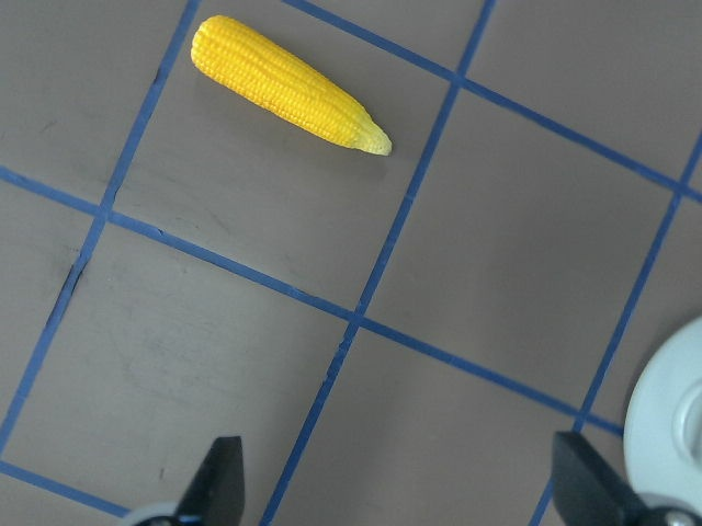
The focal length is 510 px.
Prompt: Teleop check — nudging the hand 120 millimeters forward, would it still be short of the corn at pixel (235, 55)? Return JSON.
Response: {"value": true}

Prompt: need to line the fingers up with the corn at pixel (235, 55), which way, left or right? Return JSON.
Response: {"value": "left"}

